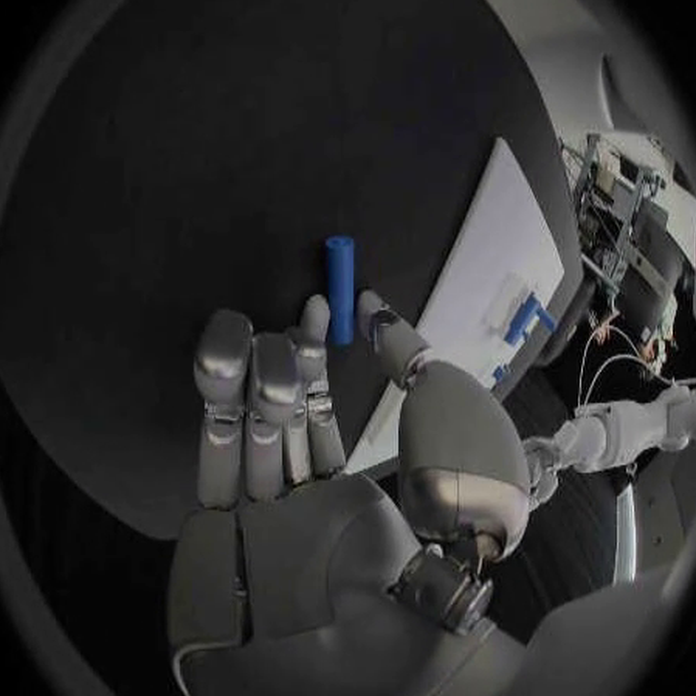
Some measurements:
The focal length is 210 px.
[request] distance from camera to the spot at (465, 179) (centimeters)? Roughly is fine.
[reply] 11 centimeters
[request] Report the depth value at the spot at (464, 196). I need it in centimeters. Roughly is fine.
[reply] 12 centimeters
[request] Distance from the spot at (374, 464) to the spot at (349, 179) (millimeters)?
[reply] 369 millimeters
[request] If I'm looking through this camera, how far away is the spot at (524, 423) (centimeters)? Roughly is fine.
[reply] 126 centimeters
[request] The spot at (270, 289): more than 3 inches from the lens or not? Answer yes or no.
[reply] yes
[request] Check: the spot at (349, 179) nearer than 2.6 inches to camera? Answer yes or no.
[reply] no
